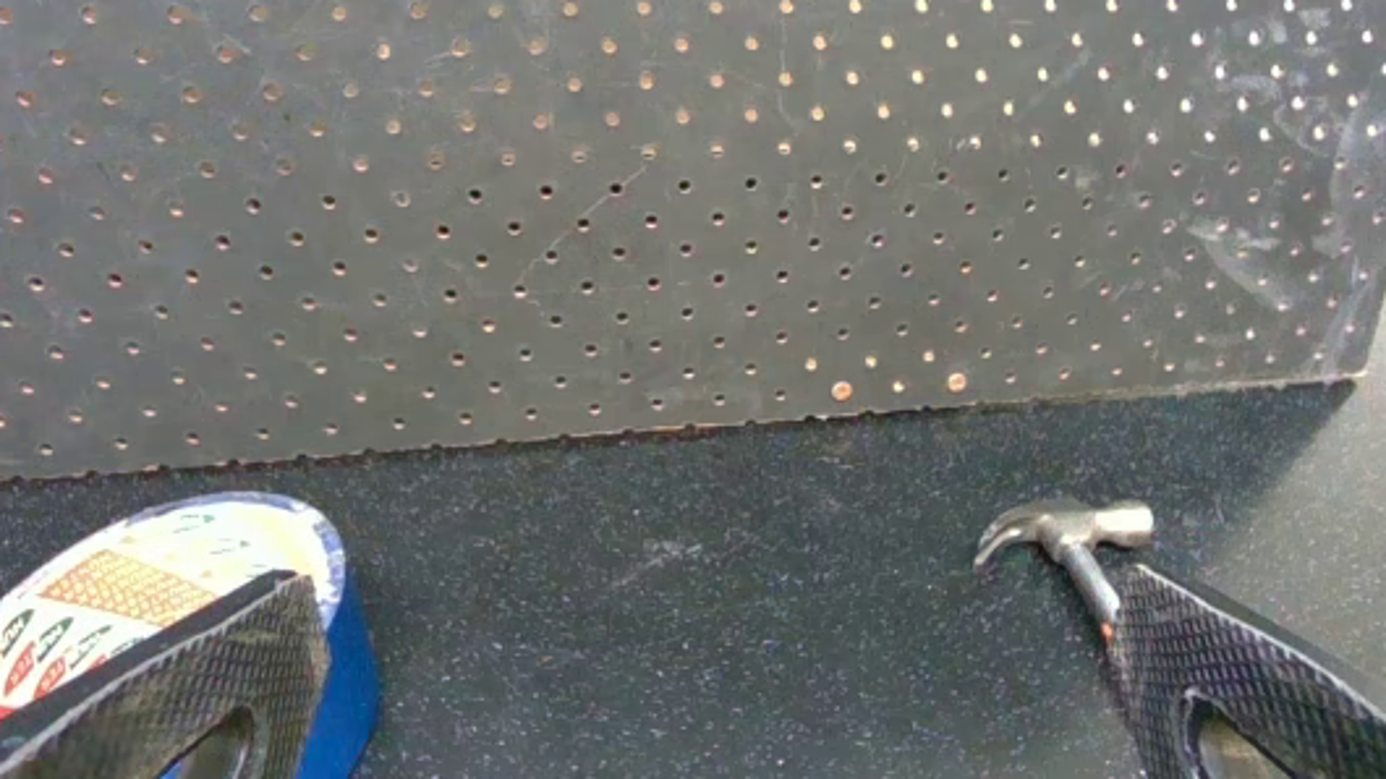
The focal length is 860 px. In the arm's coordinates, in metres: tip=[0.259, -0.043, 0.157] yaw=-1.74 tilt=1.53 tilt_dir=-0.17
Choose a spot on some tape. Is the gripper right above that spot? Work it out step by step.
Tape: at (84, 599)
Where the gripper would land: below the image
Error right in the image ≈ -0.168 m
Error up in the image ≈ 0.083 m
Image right, in the arm's axes = (cos(yaw), sin(yaw)) = (cos(-1.74), sin(-1.74)) = (-0.168, -0.986)
Image up, in the arm's axes = (-sin(yaw), cos(yaw)) = (0.986, -0.168)
Move = error right · image right + error up · image up = -0.168 · (-0.168, -0.986) + 0.083 · (0.986, -0.168) = (0.110, 0.152) m
New position = tip + move = (0.259, -0.043) + (0.110, 0.152) = (0.369, 0.109) m
Distance to move = √(0.110² + 0.152²) = 0.188 m
Lined up (within 0.02 m)? 0.188 ≥ 0.02, so no
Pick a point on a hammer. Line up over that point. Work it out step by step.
Hammer: at (1078, 545)
Where the gripper would land: below the image
Error right in the image ≈ 0.123 m
Error up in the image ≈ 0.145 m
Image right, in the arm's axes = (cos(yaw), sin(yaw)) = (cos(-1.74), sin(-1.74)) = (-0.168, -0.986)
Image up, in the arm's axes = (-sin(yaw), cos(yaw)) = (0.986, -0.168)
Move = error right · image right + error up · image up = 0.123 · (-0.168, -0.986) + 0.145 · (0.986, -0.168) = (0.122, -0.146) m
New position = tip + move = (0.259, -0.043) + (0.122, -0.146) = (0.381, -0.189) m
Distance to move = √(0.122² + (-0.146)²) = 0.190 m
Already lined up (within 0.02 m)? 0.190 ≥ 0.02, so no
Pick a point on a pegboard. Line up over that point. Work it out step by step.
Pegboard: at (676, 152)
Where the gripper would land: below the image
Error right in the image ≈ -0.020 m
Error up in the image ≈ 0.233 m
Image right, in the arm's axes = (cos(yaw), sin(yaw)) = (cos(-1.74), sin(-1.74)) = (-0.168, -0.986)
Image up, in the arm's axes = (-sin(yaw), cos(yaw)) = (0.986, -0.168)
Move = error right · image right + error up · image up = -0.020 · (-0.168, -0.986) + 0.233 · (0.986, -0.168) = (0.233, -0.019) m
New position = tip + move = (0.259, -0.043) + (0.233, -0.019) = (0.492, -0.062) m
Distance to move = √(0.233² + (-0.019)²) = 0.234 m
Already lined up (within 0.02 m)? 0.234 ≥ 0.02, so no
